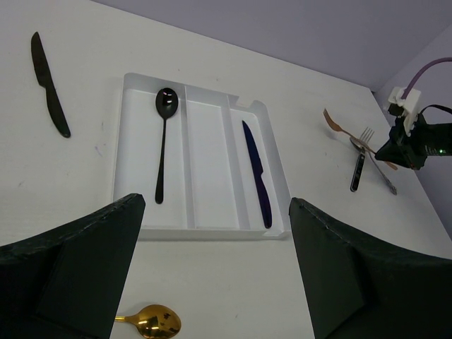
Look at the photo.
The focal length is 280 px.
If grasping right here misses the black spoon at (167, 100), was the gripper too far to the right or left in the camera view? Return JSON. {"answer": "right"}
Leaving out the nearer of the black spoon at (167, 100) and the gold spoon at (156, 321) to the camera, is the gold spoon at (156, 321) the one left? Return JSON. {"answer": "no"}
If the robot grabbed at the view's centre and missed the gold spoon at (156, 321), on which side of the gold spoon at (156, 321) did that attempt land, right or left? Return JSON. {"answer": "right"}
